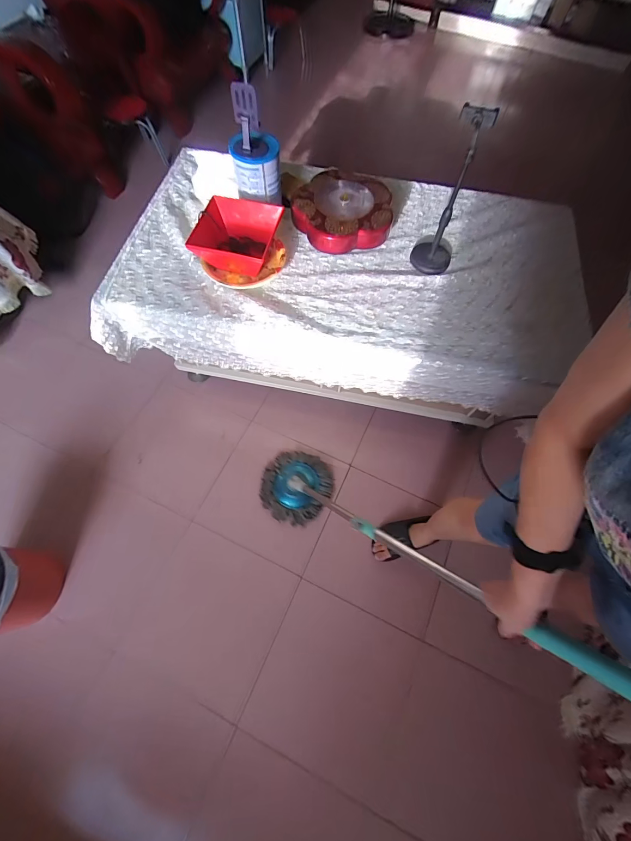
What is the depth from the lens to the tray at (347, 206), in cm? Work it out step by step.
Edges: (291, 211), (393, 212)
Real size parallel to the image plane ~ 29.2 cm
Size in the image = sqrt((393 - 291)**2 + (212 - 211)**2) = 102 px
Focal length ~ 340 px
Depth = focal length * real size / size in the image = 340 * 29.2 / 102 = 97.3 cm
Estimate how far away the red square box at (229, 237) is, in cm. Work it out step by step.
Edges: (247, 199), (219, 270)
Real size parallel to the image plane ~ 20.5 cm
Size in the image = sqrt((247 - 219)**2 + (270 - 199)**2) = 76 px
Depth = focal length * real size / size in the image = 340 * 20.5 / 76 = 91.7 cm
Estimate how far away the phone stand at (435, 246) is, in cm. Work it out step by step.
Edges: (481, 106), (424, 275)
Real size parallel to the image plane ~ 44.3 cm
Size in the image = sqrt((481 - 424)**2 + (275 - 106)**2) = 178 px
Depth = focal length * real size / size in the image = 340 * 44.3 / 178 = 84.6 cm
